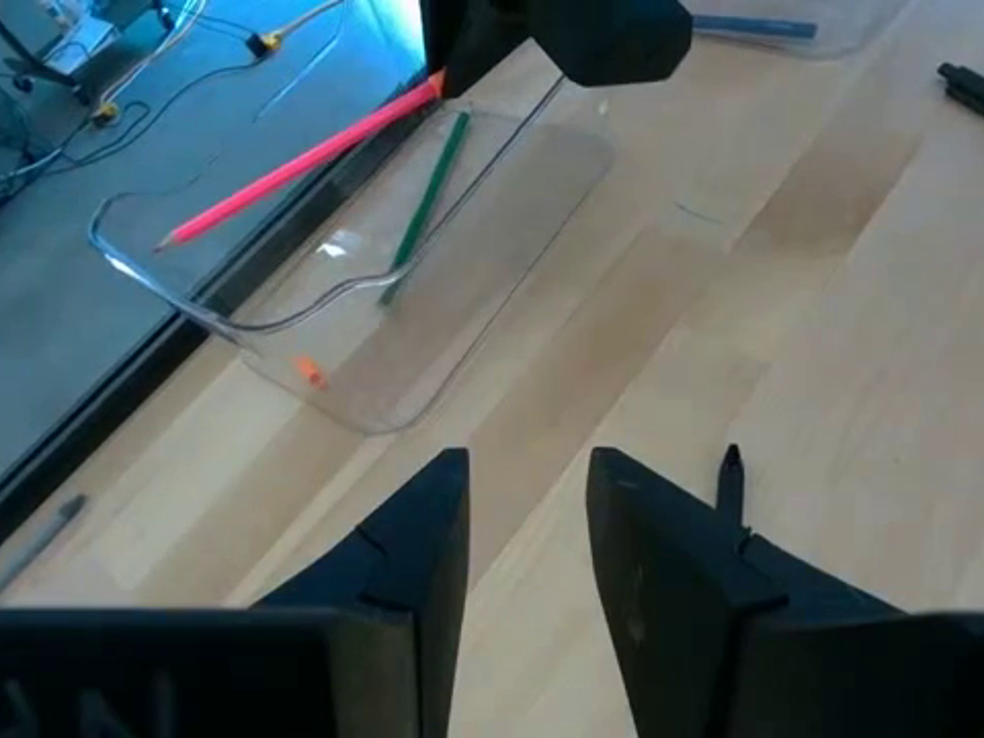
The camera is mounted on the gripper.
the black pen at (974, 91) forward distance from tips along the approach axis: 26.3 cm
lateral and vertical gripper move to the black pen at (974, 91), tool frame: right 24.4 cm and up 7.7 cm
